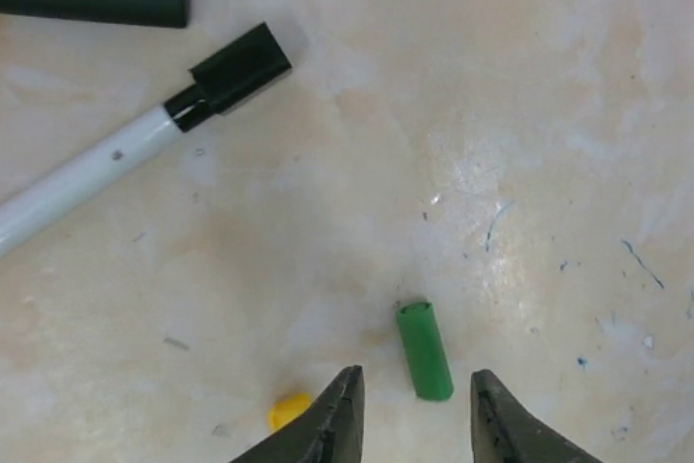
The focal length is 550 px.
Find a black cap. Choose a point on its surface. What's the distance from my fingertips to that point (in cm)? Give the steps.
Where the fingertips would meet: pixel (420, 385), depth ~ 14.9 cm
Black cap: pixel (252, 62), depth ~ 13.6 cm
Ahead = object depth - fingertip depth = 13.6 - 14.9 = -1.3 cm
Right of the fingertips ~ -4.2 cm
Down from the fingertips ~ -8.3 cm
Total distance = sqrt(ahead**2 + right**2 + down**2) = sqrt((-1.3)**2 + (-4.2)**2 + (-8.3)**2) = 9.4 cm
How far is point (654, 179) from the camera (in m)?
0.177
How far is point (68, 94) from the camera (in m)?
0.141
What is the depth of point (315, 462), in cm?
8.6
